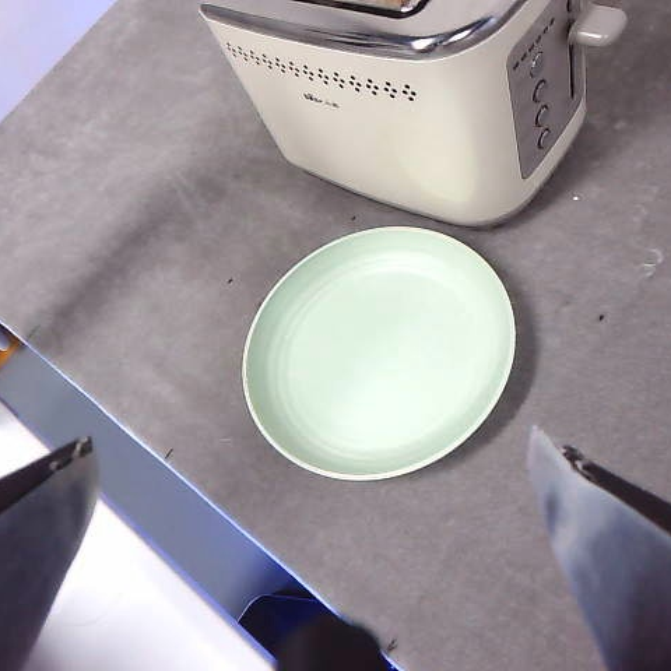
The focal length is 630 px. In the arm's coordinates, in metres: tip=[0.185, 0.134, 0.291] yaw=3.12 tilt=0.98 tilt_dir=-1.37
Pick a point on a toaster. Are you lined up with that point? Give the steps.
Toaster: at (441, 108)
Going straight down, the gripper lands at: (468, 636)
Gap right in the picture: about 0.031 m, ignoring height (the point only appears left of the landing spot because of the viewpoint)
Gap up in the picture: about 0.263 m
Picture right, in the arm's axes = (cos(yaw), sin(yaw)) = (cos(3.12), sin(3.12)) = (-1.000, 0.022)
Picture up, in the arm's axes = (-sin(yaw), cos(yaw)) = (-0.022, -1.000)
Move = gap right * picture right + gap up * picture up = 0.031 * (-1.000, 0.022) + 0.263 * (-0.022, -1.000) = (-0.037, -0.262) m
Goal = tip + move = (0.185, 0.134) + (-0.037, -0.262) = (0.148, -0.128) m
Length of the move = sqrt((-0.037)^2 + (-0.262)^2) = 0.265 m
Lined up (within 0.02 m)? 0.265 >= 0.02, so no
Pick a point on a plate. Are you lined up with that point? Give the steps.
Plate: at (379, 350)
Going straight down, the gripper lands at: (468, 636)
Gap right in the picture: about -0.039 m
Gap up in the picture: about 0.188 m
Picture right, in the arm's axes = (cos(yaw), sin(yaw)) = (cos(3.12), sin(3.12)) = (-1.000, 0.022)
Picture up, in the arm's axes = (-sin(yaw), cos(yaw)) = (-0.022, -1.000)
Move = gap right * picture right + gap up * picture up = -0.039 * (-1.000, 0.022) + 0.188 * (-0.022, -1.000) = (0.035, -0.189) m
Goal = tip + move = (0.185, 0.134) + (0.035, -0.189) = (0.220, -0.055) m
Length of the move = sqrt(0.035^2 + (-0.189)^2) = 0.192 m
Lined up (within 0.02 m)? 0.192 >= 0.02, so no
